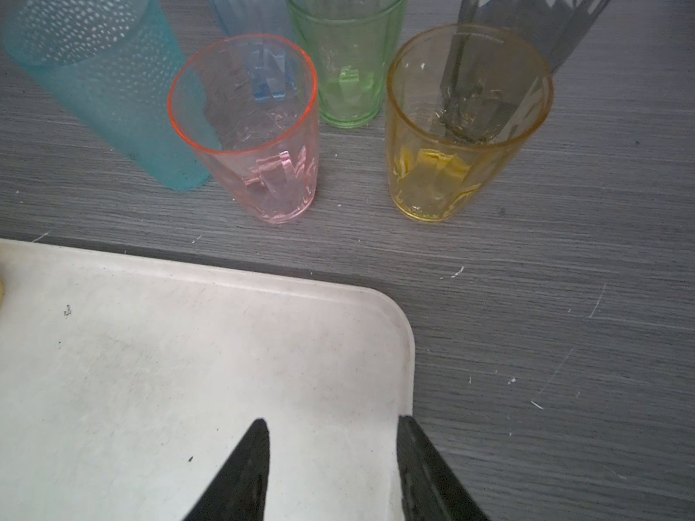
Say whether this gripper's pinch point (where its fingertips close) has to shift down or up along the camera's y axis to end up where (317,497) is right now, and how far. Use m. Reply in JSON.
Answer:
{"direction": "down", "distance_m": 0.078}

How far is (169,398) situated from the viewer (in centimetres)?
19.1

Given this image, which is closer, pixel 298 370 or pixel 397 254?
pixel 298 370

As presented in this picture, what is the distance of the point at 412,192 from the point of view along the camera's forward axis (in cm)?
19.5

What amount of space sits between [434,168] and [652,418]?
190mm

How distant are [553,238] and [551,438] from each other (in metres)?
0.13

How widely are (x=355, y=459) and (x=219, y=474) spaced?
0.403ft

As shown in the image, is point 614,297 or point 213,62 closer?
point 213,62

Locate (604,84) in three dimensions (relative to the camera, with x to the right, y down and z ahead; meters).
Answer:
(0.230, -0.147, 0.267)

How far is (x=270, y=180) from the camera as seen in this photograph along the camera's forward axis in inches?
6.86

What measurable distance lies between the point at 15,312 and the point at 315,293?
23.2cm

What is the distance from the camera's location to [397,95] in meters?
0.17

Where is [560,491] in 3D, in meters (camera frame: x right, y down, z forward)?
(0.120, 0.121, 0.166)

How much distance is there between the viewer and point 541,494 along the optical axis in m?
0.17

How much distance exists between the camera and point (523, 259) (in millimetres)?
214

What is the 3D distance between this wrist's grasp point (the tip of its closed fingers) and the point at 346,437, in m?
0.10

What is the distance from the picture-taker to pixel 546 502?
0.17m

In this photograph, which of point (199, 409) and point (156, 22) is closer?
point (156, 22)

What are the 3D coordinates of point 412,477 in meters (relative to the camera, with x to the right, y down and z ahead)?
(0.015, 0.047, 0.068)

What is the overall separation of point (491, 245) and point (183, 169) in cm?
24.1

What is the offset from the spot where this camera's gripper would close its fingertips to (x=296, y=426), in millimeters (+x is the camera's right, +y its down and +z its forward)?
(-31, 46, 87)

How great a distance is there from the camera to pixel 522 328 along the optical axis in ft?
0.65

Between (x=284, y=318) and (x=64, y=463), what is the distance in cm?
16.0

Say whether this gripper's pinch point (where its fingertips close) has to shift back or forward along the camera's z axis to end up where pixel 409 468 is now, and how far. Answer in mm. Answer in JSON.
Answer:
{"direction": "back", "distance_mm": 25}

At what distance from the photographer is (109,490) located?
17.4cm
